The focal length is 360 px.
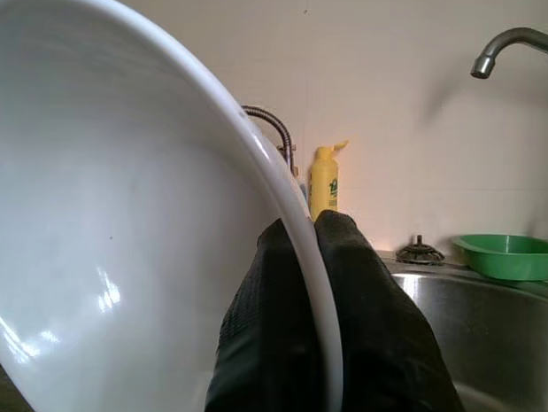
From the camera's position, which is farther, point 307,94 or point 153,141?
point 307,94

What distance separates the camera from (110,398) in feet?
0.46

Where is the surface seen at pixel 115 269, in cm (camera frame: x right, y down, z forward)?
(-6.4, 2.5, 14.3)

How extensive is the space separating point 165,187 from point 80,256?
5.2 centimetres

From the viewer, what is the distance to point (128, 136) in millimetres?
114

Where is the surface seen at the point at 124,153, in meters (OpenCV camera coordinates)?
(-0.051, -0.018, 0.120)

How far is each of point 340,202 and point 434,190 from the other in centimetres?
16.0

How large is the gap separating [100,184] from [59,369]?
0.08 metres

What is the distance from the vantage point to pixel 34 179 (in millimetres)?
128

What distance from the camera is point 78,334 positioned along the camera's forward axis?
0.14 m

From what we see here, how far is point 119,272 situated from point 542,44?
0.54m

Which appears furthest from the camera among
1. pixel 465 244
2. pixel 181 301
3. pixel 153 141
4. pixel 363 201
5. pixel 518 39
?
pixel 363 201

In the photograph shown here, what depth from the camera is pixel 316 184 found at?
61.5 cm

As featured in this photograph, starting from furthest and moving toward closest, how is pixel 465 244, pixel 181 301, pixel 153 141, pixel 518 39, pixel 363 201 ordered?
pixel 363 201 > pixel 465 244 > pixel 518 39 > pixel 181 301 > pixel 153 141

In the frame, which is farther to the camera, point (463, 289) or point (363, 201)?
point (363, 201)

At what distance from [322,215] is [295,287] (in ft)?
0.09

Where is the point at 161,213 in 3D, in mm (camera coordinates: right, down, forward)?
(-40, 3, 128)

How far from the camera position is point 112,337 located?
145mm

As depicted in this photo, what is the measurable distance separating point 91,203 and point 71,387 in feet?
0.24

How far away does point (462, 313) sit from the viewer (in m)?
0.49

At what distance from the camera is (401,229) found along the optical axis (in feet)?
2.05

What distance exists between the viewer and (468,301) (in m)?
0.49
